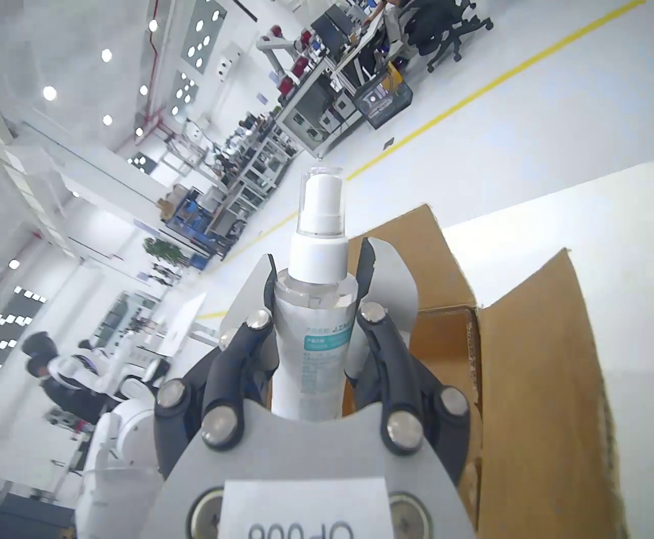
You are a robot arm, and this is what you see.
### What's the depth of the spray bottle at pixel (317, 316) in this frame?
1) 0.05 m
2) 0.10 m
2)

### The spot at (391, 82) and the spot at (106, 95): how much farther off is the second one?
1) 3.87 m
2) 2.46 m
3) 6.07 m
4) 1.57 m
2)

### Tell me the distance from the camera to the spot at (287, 116).
1) 3.48 m
2) 2.01 m
1)

